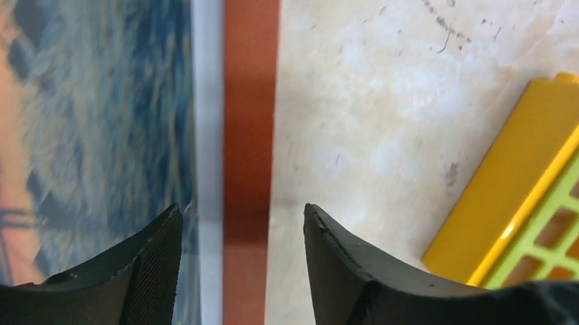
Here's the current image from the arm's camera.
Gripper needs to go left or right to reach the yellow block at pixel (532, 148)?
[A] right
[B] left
[A] right
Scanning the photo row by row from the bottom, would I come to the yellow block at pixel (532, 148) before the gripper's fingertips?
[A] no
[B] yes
[A] no
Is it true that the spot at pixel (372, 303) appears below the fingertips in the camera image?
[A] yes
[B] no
[A] yes
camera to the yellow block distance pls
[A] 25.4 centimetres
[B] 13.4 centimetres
[B] 13.4 centimetres
